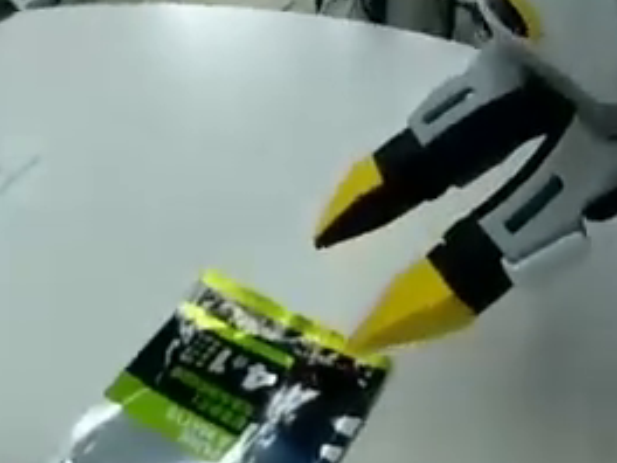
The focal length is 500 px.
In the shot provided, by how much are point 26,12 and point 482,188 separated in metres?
0.977

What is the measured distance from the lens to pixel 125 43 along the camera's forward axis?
62.0 cm

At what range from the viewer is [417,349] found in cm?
25.5

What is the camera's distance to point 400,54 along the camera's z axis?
0.568 m

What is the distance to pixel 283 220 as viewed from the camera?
0.331m

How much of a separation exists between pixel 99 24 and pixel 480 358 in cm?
74.4

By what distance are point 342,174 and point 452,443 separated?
21.7 centimetres

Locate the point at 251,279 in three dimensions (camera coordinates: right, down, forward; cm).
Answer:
(-3.4, 2.8, 29.1)

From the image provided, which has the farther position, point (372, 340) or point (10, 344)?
point (10, 344)

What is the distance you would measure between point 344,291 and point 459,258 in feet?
0.400

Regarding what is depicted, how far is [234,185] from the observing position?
0.359 m

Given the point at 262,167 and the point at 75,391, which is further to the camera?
the point at 262,167

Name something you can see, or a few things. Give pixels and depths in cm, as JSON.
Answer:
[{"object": "foil pouch", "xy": [225, 443], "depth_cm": 21.0}]

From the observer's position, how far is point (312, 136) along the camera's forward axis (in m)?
0.414

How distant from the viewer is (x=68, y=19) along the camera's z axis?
0.759 m

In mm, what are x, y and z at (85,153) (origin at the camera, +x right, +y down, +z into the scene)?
(-193, -74, 401)

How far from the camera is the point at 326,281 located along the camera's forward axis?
291 millimetres

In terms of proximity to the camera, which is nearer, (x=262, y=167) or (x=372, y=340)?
(x=372, y=340)
